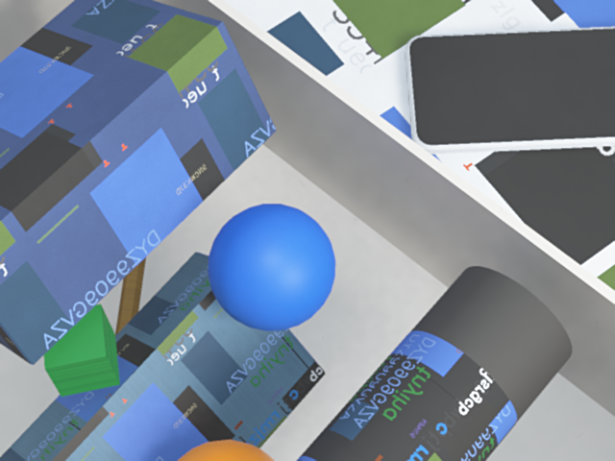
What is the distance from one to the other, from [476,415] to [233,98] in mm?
177

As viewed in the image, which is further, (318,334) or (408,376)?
(318,334)

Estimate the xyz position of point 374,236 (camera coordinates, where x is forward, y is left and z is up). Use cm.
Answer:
(70.4, -3.6, -0.3)

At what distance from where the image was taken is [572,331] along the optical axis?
621 mm

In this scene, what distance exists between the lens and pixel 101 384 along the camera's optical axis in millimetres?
588

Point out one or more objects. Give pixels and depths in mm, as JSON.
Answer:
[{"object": "block", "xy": [85, 356], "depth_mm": 569}]

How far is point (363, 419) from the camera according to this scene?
541mm

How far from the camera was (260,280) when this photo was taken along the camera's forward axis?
561 mm

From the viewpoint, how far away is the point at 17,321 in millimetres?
550

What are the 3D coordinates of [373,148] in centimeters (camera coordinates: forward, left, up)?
(62.1, -3.1, 3.9)

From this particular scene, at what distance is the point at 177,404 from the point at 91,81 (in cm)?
15.2

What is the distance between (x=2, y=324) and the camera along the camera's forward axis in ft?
1.788

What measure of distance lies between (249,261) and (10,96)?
13.6cm

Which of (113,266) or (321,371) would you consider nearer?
(113,266)

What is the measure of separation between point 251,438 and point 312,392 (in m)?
0.054

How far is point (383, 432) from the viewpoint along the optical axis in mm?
534

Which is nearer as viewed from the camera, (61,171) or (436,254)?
(61,171)

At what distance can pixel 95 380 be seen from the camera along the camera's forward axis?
1.916ft
